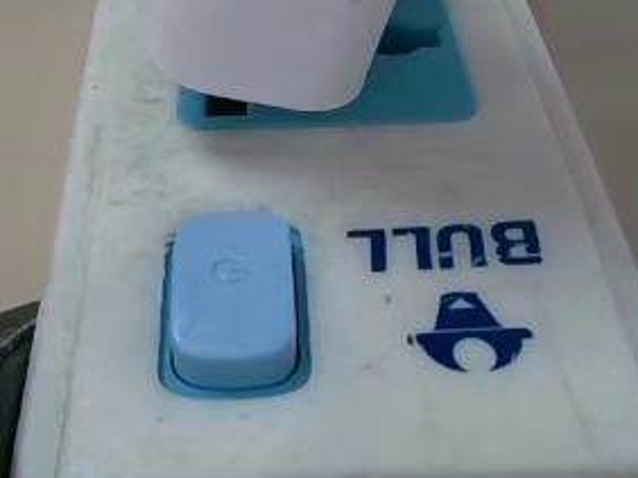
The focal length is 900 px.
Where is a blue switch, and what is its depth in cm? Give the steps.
Pixel: (229, 275)
Endpoints: (168, 301), (297, 301)
Apparent size = 297 − 168 = 129 px
Physical size ≈ 1.1 cm
Distance from the camera = focal length × physical size ÷ apparent size = 900 × 1.1 ÷ 129 = 7.7 cm
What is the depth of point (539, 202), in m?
0.085
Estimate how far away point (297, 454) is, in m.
0.069
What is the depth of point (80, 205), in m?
0.085
